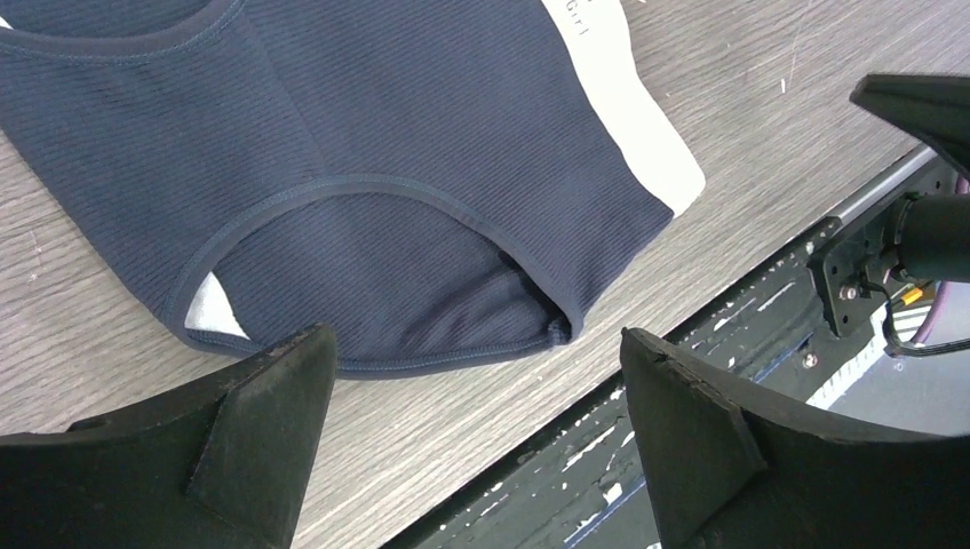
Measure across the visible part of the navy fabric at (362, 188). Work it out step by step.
Real span ≈ 24.9 cm
Edges: (48, 188), (643, 188)
Span in the image = 643 − 48 = 595 px
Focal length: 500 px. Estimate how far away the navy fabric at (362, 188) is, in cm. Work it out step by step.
Depth = focal length × real span / span in the image = 500 × 24.9 / 595 = 20.9 cm
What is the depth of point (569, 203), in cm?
24.6
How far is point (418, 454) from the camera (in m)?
0.229
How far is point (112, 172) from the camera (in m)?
0.166
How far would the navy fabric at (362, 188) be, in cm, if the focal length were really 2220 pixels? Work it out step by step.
Depth = focal length × real span / span in the image = 2220 × 24.9 / 595 = 92.9 cm
